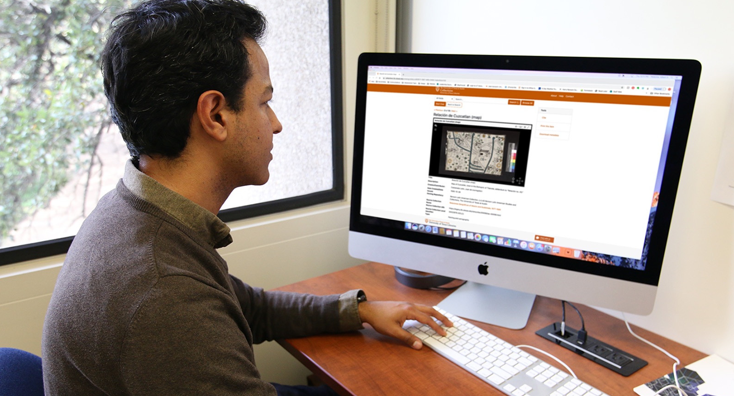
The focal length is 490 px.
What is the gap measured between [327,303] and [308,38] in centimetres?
88

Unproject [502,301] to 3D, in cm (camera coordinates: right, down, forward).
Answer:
(32, 24, 113)

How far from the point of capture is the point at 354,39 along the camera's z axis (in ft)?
5.16

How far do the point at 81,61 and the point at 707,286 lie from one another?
4.84 ft

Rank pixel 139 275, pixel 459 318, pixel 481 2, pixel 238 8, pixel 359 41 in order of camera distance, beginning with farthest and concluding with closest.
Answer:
pixel 359 41 > pixel 481 2 > pixel 459 318 > pixel 238 8 > pixel 139 275

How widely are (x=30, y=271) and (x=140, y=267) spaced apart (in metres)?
0.67

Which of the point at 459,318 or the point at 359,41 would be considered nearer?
the point at 459,318

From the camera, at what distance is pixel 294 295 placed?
1085mm

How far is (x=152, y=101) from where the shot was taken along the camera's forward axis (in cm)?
77

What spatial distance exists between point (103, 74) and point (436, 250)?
2.36 ft

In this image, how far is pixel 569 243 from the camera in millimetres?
952

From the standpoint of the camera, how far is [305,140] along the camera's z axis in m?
1.60

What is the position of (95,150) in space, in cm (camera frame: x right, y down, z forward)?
(-68, -12, 126)

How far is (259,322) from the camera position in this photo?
1055 millimetres

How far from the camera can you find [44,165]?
119cm

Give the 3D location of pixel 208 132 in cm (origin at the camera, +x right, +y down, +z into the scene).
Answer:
(-25, -10, 79)

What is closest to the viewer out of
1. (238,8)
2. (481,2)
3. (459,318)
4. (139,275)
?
(139,275)

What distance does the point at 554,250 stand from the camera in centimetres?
97

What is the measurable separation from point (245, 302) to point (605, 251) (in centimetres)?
74

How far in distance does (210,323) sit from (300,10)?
3.68ft

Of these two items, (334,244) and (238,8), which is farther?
(334,244)

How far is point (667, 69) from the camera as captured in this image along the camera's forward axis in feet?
2.77

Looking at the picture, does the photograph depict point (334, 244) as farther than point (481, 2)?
Yes
